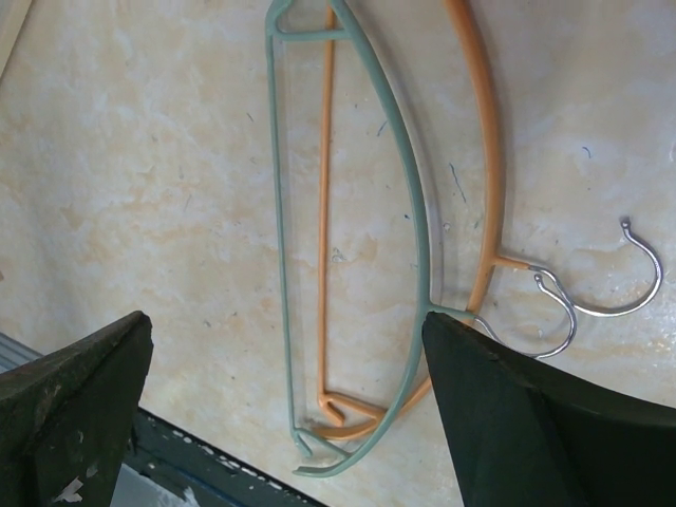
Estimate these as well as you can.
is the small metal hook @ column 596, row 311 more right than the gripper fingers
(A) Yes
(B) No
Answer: A
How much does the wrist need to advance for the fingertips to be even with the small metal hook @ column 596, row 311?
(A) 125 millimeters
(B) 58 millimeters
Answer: B
